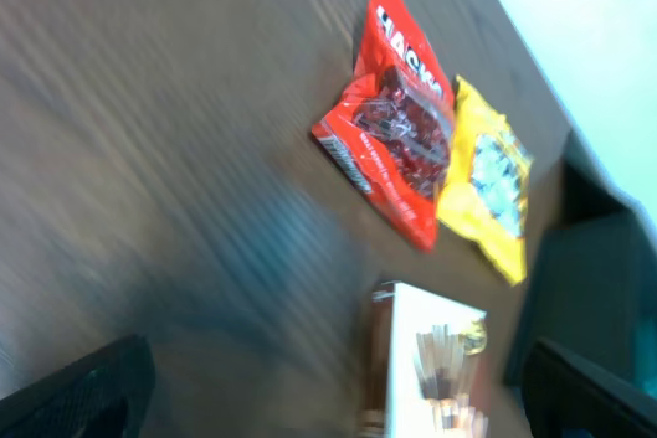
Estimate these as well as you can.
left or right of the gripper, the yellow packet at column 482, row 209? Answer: right
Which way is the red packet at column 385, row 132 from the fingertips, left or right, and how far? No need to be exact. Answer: 0.03 meters to the right
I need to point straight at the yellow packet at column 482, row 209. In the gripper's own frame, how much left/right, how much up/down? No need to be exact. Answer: 0.11 meters to the right / 0.05 meters down
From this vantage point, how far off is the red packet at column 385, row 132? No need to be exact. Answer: roughly 0.23 meters
